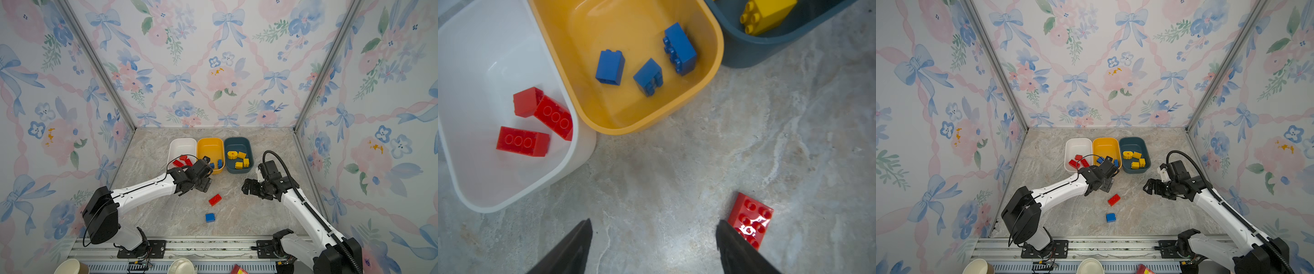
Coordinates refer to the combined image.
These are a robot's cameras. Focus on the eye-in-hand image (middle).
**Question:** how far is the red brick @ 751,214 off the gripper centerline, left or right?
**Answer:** 110 millimeters right, more or less.

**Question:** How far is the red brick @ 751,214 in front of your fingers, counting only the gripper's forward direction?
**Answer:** Approximately 55 millimeters.

